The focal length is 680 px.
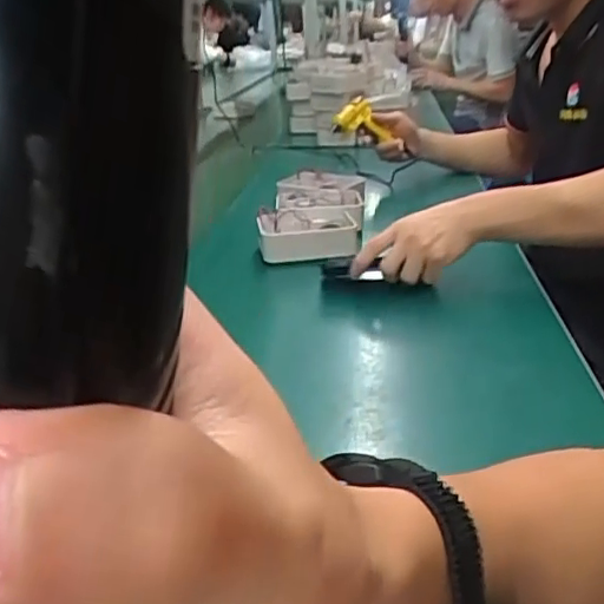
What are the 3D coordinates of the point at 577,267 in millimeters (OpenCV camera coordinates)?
(393, -50, 977)

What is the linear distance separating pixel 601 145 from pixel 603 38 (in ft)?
0.464

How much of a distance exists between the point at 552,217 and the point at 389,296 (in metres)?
0.190

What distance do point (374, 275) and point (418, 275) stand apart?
0.078m

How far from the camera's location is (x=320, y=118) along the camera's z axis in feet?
4.994

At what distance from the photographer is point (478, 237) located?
75.5 cm

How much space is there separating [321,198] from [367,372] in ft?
1.478

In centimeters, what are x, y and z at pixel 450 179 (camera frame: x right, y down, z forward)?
(28.0, -23.0, 129.2)

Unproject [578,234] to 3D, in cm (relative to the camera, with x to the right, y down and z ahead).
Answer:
(29.5, -7.2, 73.0)

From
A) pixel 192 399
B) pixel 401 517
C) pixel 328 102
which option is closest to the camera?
pixel 192 399

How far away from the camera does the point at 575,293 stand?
1.001m

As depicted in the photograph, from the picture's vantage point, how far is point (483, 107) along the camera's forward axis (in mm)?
2568

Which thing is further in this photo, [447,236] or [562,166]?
[562,166]

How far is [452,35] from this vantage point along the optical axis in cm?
256.7

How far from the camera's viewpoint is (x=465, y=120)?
8.410ft

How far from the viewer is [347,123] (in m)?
1.154

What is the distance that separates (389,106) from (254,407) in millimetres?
1398

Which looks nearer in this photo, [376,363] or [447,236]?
[376,363]

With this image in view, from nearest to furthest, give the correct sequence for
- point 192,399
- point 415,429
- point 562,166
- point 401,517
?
1. point 192,399
2. point 401,517
3. point 415,429
4. point 562,166

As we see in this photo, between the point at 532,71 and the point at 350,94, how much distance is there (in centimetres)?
58.4

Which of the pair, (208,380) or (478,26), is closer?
(208,380)

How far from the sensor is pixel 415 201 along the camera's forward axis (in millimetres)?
1268

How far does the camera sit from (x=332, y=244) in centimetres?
86.6
